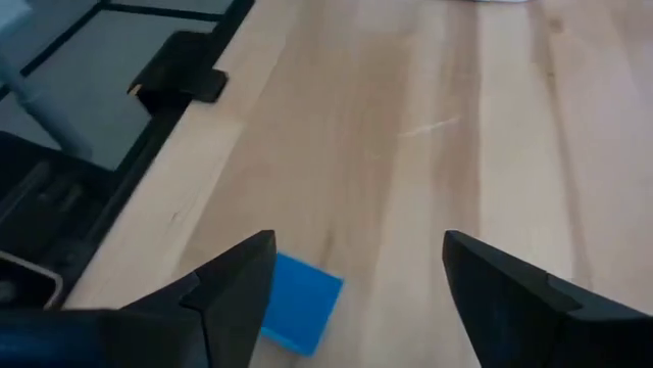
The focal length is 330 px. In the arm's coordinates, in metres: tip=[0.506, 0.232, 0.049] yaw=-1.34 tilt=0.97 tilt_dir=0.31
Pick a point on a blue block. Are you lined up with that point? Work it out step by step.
Blue block: at (301, 305)
Where the gripper would land, going straight down: (362, 288)
Error right in the picture ≈ -0.024 m
Error up in the picture ≈ -0.013 m
Picture right, in the arm's axes = (cos(yaw), sin(yaw)) = (cos(-1.34), sin(-1.34)) = (0.229, -0.973)
Picture up, in the arm's axes = (-sin(yaw), cos(yaw)) = (0.973, 0.229)
Move = error right × picture right + error up × picture up = -0.024 × (0.229, -0.973) + (-0.013) × (0.973, 0.229) = (-0.018, 0.020) m
Target = tip + move = (0.506, 0.232) + (-0.018, 0.020) = (0.488, 0.252) m
Distance to move = √((-0.018)² + 0.020²) = 0.027 m
Lined up (within 0.02 m)? 0.027 ≥ 0.02, so no
